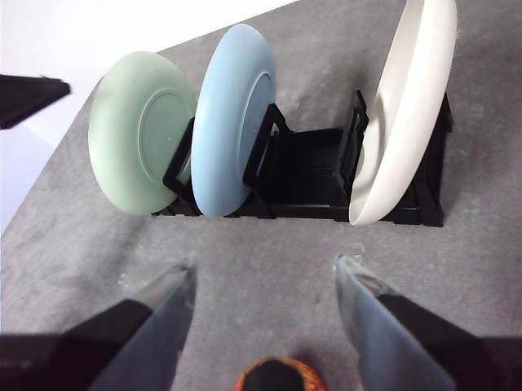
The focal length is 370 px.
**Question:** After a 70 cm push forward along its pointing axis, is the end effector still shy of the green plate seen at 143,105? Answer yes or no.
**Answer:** no

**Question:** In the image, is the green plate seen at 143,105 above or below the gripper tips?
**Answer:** above

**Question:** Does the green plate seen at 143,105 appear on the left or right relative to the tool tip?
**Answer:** left

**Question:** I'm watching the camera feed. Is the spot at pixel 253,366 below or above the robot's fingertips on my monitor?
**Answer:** below

